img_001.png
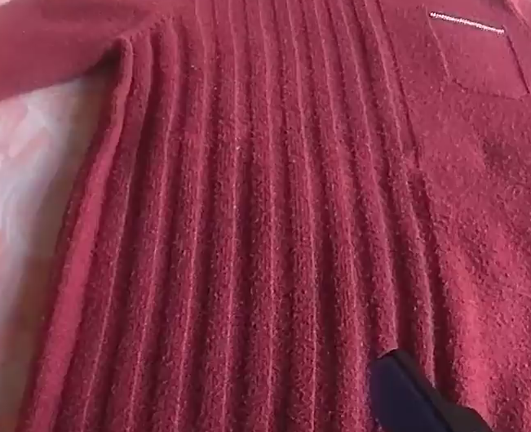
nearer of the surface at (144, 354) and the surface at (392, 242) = surface at (144, 354)
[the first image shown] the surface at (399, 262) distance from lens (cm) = 29
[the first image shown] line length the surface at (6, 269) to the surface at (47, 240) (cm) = 3
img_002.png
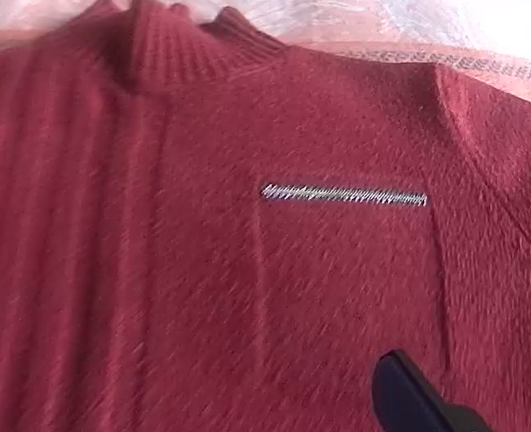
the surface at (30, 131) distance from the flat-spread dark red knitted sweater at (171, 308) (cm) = 13
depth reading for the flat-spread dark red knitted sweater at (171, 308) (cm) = 20
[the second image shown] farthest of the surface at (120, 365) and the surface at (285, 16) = surface at (285, 16)
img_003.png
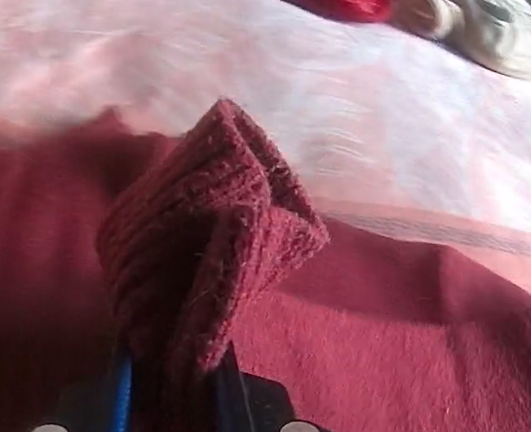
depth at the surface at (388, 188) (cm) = 35
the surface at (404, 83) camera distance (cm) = 46
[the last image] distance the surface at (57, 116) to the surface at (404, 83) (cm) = 32
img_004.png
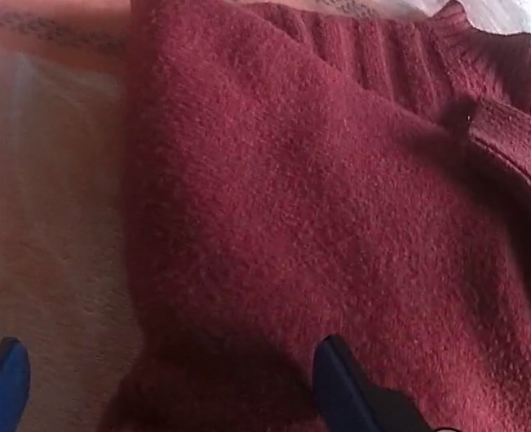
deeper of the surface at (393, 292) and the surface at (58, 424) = surface at (393, 292)
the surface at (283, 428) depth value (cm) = 12
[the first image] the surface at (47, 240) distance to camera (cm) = 29
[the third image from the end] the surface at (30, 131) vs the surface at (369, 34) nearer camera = surface at (30, 131)
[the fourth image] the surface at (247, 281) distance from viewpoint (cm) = 13
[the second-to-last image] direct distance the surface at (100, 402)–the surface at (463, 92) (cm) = 49
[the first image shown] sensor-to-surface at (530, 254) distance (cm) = 31
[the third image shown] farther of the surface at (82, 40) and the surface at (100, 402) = surface at (82, 40)
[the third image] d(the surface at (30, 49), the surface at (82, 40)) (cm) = 4
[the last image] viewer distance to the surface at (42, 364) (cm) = 13
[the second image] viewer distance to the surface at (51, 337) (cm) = 19
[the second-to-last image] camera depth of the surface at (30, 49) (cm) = 35
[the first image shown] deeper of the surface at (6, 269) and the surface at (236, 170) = surface at (236, 170)
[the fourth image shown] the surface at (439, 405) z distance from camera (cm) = 14
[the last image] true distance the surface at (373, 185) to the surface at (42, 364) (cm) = 13
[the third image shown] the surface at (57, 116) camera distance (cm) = 31
